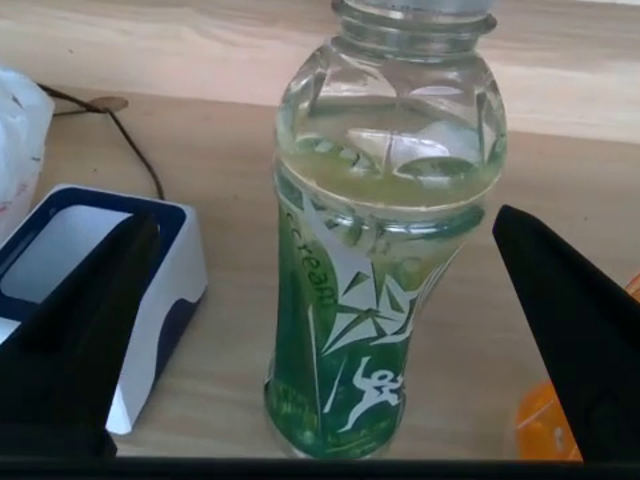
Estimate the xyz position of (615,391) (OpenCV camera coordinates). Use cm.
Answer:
(5.4, 2.8, 8.2)

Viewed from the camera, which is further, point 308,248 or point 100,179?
point 100,179

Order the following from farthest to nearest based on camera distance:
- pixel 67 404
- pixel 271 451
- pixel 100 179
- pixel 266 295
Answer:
pixel 100 179
pixel 266 295
pixel 271 451
pixel 67 404

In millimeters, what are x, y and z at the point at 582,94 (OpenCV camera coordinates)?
(283, -158, 486)

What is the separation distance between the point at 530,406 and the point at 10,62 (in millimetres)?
649

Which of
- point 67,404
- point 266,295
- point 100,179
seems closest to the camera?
point 67,404

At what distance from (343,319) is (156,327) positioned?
0.123 m

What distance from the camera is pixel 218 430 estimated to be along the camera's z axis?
22.6 centimetres

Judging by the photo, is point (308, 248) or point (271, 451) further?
point (271, 451)

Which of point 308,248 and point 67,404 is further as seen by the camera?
point 308,248

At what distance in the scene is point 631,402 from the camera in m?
0.079

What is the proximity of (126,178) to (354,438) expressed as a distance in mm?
318

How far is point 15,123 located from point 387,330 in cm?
34.7

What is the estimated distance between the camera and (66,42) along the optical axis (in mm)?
499

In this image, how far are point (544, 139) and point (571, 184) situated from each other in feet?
0.301

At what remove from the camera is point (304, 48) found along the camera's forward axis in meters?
0.482

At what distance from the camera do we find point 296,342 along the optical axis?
16.0 cm

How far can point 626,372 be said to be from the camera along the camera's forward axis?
8.0 centimetres

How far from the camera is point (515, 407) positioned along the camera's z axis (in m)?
0.252

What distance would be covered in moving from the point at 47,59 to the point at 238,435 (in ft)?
1.710

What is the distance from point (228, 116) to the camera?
0.500 meters

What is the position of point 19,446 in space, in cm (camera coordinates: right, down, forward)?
(-4.1, 2.8, 5.7)

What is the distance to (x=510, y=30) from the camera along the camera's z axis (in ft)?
1.467
